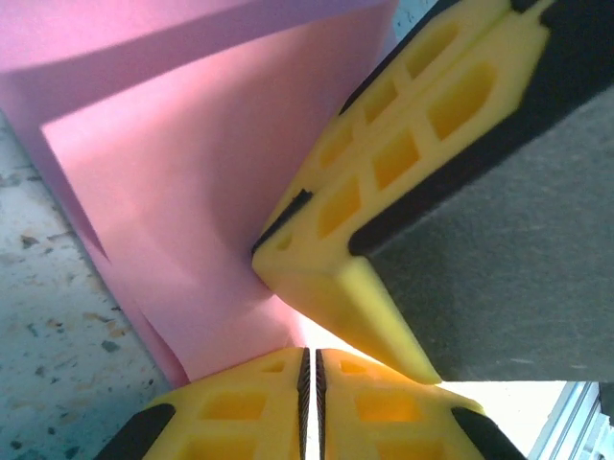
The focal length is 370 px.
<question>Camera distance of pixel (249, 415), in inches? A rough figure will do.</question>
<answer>3 in.</answer>
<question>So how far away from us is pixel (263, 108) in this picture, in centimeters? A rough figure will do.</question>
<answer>8 cm.</answer>
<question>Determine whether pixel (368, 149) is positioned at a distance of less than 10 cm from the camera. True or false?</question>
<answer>True.</answer>
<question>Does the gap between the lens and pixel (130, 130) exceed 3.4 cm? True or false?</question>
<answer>True.</answer>
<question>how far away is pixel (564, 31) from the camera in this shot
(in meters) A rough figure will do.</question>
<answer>0.04 m.</answer>
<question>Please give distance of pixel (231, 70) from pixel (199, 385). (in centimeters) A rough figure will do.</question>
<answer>6 cm.</answer>
